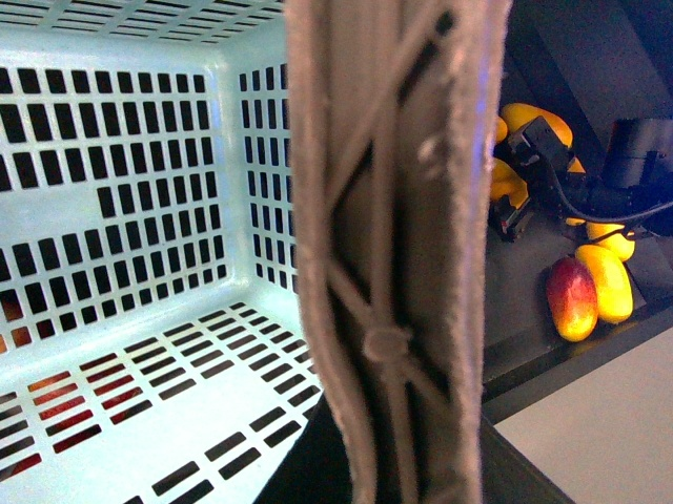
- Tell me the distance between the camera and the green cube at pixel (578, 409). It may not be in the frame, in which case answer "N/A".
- N/A
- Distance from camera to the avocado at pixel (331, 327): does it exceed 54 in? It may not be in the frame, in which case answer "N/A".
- N/A
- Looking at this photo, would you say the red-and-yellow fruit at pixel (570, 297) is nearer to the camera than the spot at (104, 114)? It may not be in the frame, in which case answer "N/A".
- Nope.
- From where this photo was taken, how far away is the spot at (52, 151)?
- 9.9 in from the camera.
